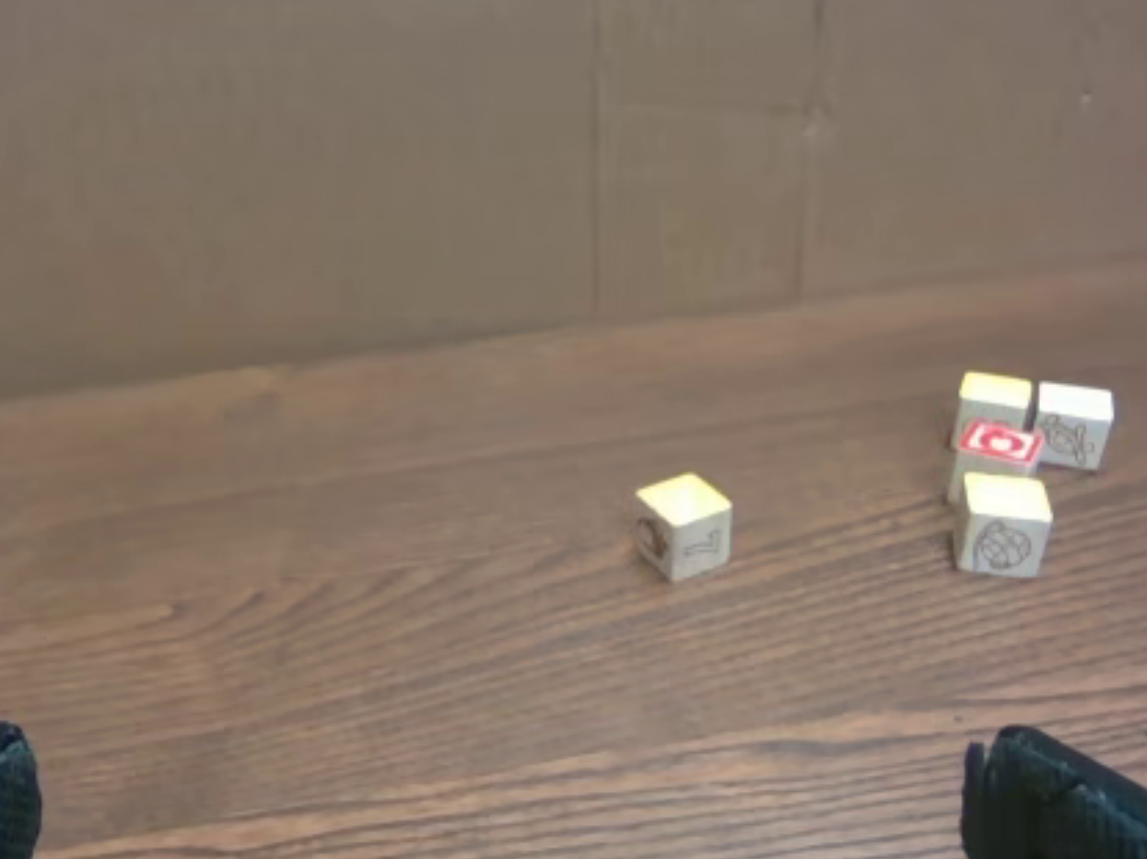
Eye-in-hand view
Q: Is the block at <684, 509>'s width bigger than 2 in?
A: no
